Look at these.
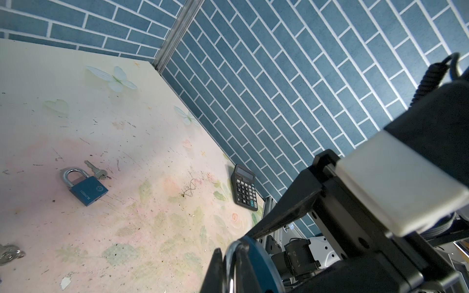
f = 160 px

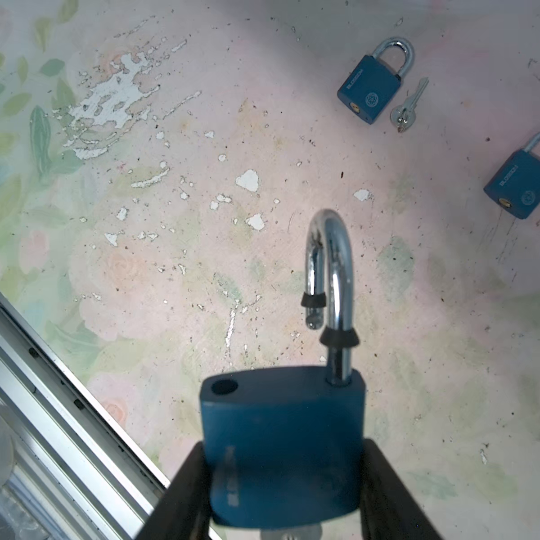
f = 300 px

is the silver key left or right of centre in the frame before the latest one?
Left.
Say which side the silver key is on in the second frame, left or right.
Right.
